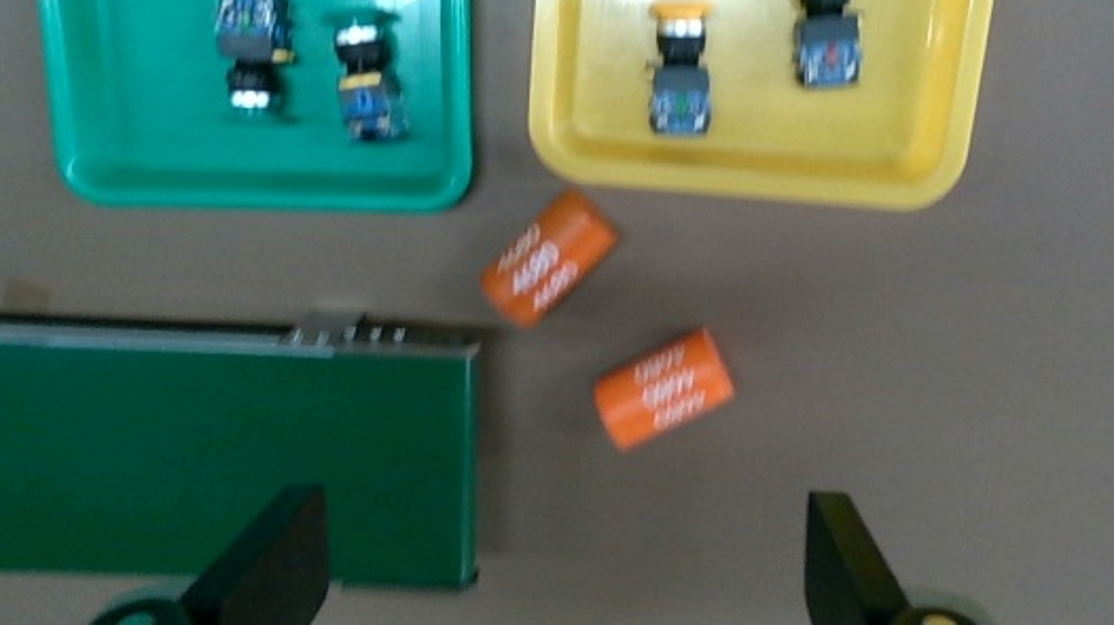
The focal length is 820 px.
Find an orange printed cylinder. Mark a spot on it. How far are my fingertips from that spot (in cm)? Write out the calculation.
Where the fingertips would meet: at (574, 511), depth ≈ 16.4 cm
Orange printed cylinder: at (676, 384), depth ≈ 51.2 cm
Forward = object depth − fingertip depth = 51.2 − 16.4 = 34.8 cm
Right of the fingertips ≈ 4.1 cm
Down from the fingertips ≈ 4.7 cm
Straight-line distance = √(forward² + right² + down²) = √(34.8² + 4.1² + 4.7²) = 35.4 cm
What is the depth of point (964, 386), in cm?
54.7
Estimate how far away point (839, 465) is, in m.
0.558
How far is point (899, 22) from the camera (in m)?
0.501
